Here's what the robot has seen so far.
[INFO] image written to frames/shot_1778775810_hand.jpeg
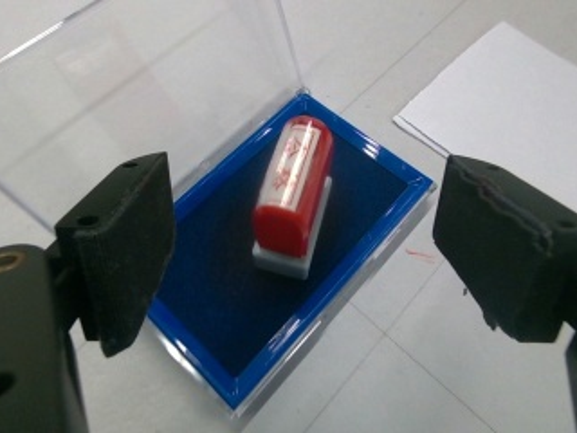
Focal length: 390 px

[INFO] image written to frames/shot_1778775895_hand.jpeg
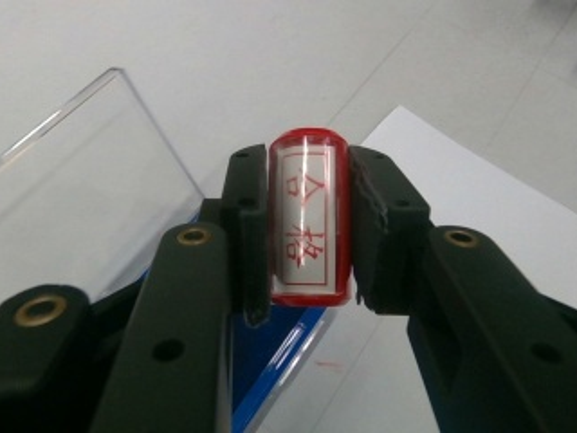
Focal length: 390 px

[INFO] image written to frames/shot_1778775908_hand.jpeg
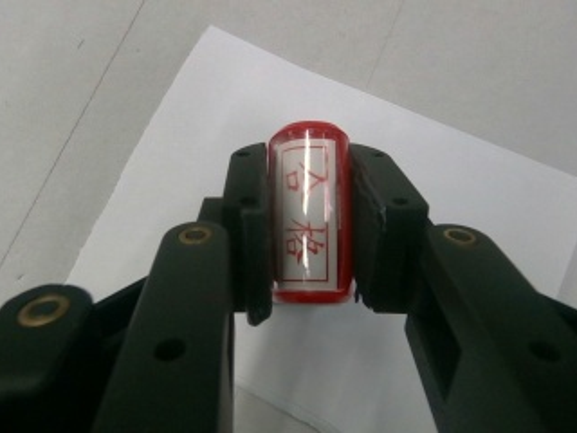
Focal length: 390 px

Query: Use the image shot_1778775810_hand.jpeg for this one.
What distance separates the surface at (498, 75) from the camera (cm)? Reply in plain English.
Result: It's about 23.3 centimetres away.
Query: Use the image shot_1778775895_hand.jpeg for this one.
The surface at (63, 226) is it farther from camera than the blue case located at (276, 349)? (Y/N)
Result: Y
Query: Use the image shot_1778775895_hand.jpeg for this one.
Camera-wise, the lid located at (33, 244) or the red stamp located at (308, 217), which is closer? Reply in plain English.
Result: the red stamp
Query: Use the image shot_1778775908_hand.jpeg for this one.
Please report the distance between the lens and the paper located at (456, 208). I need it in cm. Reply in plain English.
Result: Depth: 13.4 centimetres.
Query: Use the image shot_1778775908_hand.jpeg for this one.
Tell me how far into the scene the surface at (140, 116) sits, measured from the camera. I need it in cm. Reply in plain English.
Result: Maybe 14.0 centimetres.
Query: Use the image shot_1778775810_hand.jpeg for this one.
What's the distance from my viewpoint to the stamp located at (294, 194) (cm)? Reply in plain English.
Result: About 13.2 centimetres.
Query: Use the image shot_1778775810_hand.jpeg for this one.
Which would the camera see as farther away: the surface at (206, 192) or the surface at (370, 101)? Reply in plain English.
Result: The surface at (370, 101) is the more distant one.
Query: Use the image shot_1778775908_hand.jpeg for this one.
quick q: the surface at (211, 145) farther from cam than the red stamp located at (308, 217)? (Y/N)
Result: Y
